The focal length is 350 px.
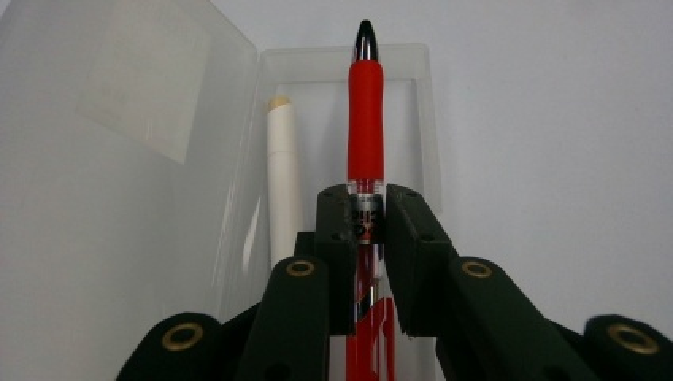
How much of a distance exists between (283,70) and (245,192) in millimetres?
60

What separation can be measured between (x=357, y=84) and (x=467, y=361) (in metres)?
0.077

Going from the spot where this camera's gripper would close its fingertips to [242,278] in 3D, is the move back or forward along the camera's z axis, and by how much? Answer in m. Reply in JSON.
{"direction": "forward", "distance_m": 0.021}

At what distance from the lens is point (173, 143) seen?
0.367ft

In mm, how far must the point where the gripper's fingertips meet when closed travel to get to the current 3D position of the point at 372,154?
23

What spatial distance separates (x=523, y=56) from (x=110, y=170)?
17.4cm

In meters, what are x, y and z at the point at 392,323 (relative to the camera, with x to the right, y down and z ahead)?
(0.015, 0.035, 0.091)

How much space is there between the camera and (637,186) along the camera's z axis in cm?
13.3

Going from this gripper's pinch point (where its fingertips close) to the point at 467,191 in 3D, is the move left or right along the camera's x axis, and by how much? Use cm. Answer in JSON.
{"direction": "right", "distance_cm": 4.3}

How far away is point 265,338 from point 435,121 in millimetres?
127

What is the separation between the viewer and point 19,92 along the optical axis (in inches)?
2.99

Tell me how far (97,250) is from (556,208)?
0.154 m

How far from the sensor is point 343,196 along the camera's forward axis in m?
0.095

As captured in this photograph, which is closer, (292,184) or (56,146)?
(56,146)

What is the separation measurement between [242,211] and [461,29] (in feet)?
0.451

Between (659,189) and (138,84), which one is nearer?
(138,84)

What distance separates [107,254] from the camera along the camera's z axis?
0.091 meters

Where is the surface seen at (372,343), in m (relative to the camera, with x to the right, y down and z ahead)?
(0.009, 0.040, 0.089)

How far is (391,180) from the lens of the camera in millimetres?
143

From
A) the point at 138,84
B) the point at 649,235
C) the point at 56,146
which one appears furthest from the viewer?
the point at 649,235

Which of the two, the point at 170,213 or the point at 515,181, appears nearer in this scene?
the point at 170,213

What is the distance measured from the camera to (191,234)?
0.117m

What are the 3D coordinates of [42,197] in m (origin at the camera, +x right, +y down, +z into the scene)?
(-0.068, 0.002, 0.079)

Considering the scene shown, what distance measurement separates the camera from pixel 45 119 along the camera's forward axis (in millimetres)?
80

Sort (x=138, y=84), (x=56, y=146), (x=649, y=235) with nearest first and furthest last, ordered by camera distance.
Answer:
(x=56, y=146), (x=138, y=84), (x=649, y=235)

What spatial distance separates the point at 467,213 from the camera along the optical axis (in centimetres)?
13.6

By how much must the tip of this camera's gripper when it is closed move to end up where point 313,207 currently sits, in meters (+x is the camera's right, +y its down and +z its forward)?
(-0.019, -0.001, 0.029)
